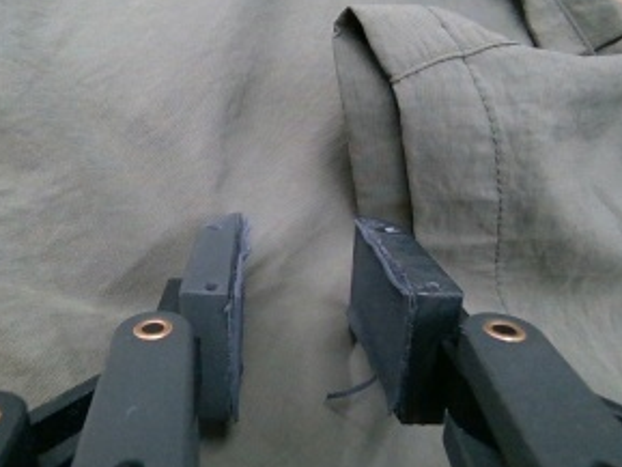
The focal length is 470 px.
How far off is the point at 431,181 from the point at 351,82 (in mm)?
33

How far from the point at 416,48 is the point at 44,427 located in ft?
0.376

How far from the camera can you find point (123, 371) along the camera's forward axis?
60 millimetres

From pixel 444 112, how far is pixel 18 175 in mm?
108

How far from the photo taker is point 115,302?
0.350ft

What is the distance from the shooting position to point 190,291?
7.5 cm

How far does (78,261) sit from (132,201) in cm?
2.2

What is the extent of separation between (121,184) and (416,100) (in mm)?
79

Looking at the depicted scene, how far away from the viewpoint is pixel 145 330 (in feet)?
0.231

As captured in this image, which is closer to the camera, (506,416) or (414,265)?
(506,416)

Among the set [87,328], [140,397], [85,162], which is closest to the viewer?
[140,397]

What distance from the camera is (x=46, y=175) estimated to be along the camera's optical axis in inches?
4.56

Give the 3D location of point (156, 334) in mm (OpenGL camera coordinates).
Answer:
(-24, -15, -69)

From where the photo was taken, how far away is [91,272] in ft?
0.353

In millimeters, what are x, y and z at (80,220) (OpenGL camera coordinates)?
(-59, 3, -113)

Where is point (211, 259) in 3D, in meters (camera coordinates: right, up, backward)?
(-0.018, -0.005, -0.085)

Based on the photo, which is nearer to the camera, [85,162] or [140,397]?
[140,397]

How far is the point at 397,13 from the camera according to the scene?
13.1cm

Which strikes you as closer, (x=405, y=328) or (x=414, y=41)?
(x=405, y=328)

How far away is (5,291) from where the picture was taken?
9.6 centimetres

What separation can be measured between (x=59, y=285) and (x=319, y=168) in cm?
8.7

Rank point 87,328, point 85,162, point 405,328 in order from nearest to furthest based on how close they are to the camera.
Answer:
point 405,328 < point 87,328 < point 85,162

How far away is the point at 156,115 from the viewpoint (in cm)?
14.1
